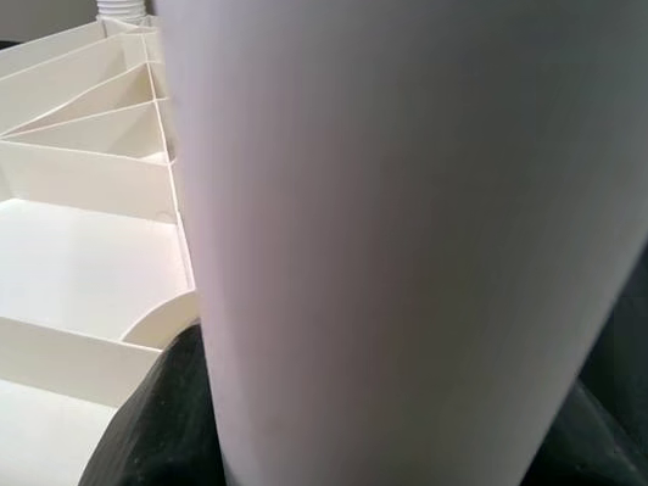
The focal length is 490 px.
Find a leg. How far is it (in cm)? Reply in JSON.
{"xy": [400, 228], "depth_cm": 4.6}
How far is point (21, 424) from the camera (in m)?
0.144
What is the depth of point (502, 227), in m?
0.046
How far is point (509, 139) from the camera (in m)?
0.042
